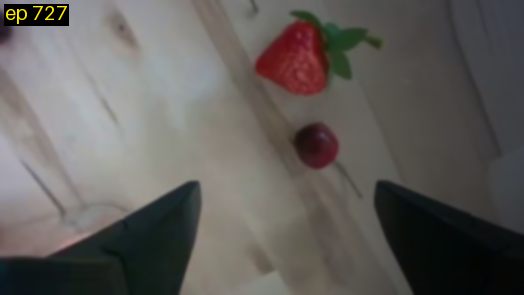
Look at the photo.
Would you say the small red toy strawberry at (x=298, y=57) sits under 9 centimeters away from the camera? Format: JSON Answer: {"answer": false}
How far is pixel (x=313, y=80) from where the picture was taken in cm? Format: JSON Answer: {"answer_cm": 12.2}
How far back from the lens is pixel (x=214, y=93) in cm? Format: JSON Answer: {"answer_cm": 14.7}
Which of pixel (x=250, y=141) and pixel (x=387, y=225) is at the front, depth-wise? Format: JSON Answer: {"answer": "pixel (x=387, y=225)"}
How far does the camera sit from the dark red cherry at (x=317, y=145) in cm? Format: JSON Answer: {"answer_cm": 13.7}
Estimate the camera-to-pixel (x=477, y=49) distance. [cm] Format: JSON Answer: {"answer_cm": 14.5}
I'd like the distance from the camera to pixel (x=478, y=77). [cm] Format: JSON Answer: {"answer_cm": 14.9}
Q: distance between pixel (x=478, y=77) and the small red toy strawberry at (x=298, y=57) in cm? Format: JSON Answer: {"answer_cm": 10.3}
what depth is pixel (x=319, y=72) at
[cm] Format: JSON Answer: {"answer_cm": 12.1}
